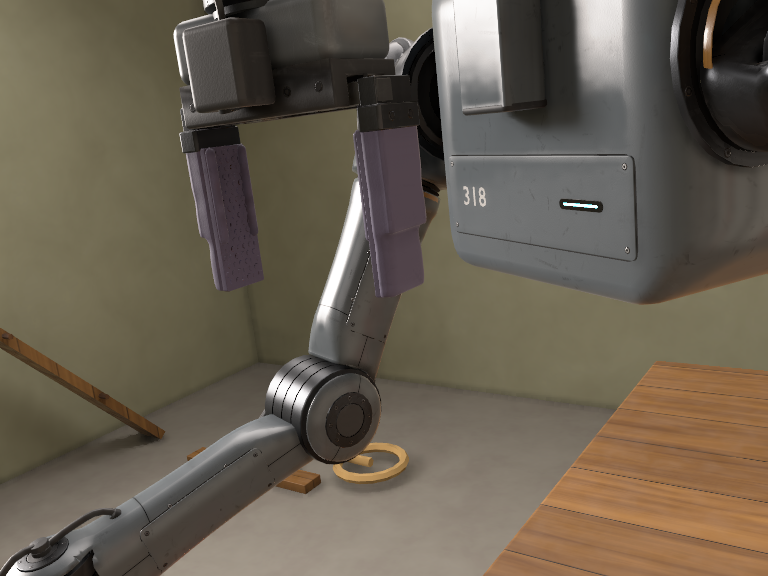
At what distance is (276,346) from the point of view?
4.553m

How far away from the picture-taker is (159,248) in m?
4.012

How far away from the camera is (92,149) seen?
365.4 cm

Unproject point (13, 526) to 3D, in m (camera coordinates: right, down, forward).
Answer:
(-1.481, 0.953, 2.944)

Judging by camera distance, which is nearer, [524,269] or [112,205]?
[524,269]

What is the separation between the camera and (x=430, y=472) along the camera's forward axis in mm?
3005

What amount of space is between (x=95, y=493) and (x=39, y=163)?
153.1 cm

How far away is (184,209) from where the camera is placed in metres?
4.143

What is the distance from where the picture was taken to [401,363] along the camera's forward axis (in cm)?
403.7

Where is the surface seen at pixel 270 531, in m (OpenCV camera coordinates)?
(-0.416, 0.892, 2.698)

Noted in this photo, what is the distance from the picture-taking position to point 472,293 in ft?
12.055

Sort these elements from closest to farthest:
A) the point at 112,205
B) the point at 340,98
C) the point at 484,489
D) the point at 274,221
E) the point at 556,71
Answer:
the point at 340,98
the point at 556,71
the point at 484,489
the point at 112,205
the point at 274,221

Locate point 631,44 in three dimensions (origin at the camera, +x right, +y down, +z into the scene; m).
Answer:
(0.150, -0.147, 0.445)

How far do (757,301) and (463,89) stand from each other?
2797 millimetres

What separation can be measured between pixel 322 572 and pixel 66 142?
93.78 inches

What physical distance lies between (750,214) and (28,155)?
3.523m

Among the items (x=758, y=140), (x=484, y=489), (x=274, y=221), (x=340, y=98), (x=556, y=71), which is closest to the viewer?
(x=340, y=98)

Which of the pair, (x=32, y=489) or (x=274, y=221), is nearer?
(x=32, y=489)

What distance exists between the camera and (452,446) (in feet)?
10.545

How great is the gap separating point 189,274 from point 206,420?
870 millimetres

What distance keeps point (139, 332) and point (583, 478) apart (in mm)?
3120

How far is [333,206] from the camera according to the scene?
13.221 feet
